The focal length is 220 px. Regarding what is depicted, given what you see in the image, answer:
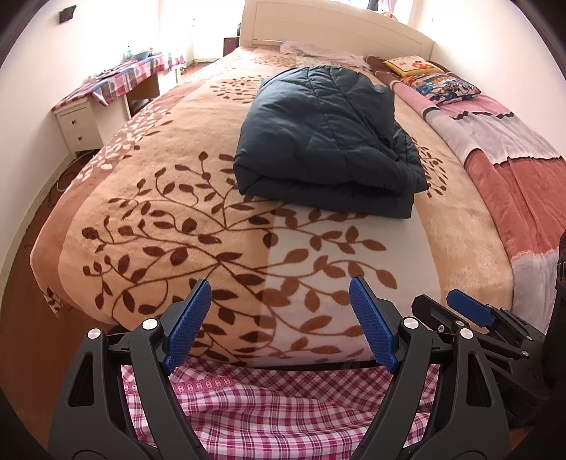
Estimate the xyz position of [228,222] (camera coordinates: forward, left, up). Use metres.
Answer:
(0.264, 0.064, 0.006)

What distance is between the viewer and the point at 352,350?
218mm

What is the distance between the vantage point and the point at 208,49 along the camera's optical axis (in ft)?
8.154

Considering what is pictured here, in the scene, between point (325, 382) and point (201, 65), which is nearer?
point (325, 382)

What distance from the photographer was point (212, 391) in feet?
0.561

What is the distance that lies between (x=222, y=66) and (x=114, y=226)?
3.179ft

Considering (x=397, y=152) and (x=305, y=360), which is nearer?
(x=305, y=360)

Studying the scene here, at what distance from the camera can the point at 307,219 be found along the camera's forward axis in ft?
0.924

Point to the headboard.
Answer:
(336, 32)

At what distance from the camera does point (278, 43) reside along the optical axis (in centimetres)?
129.8

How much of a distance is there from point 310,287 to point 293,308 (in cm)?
3.0

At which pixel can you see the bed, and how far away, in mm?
(105, 219), 240 mm

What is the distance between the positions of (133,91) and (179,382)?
2.218 metres

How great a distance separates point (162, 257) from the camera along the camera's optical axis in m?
0.225

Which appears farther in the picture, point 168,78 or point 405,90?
point 168,78

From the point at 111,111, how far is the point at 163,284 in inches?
56.55

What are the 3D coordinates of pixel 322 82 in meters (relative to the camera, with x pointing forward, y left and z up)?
(0.249, -0.059, 0.202)

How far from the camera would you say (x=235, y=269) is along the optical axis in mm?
229

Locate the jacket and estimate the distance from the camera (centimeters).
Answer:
(325,138), 21.0 centimeters

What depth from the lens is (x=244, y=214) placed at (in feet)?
0.902
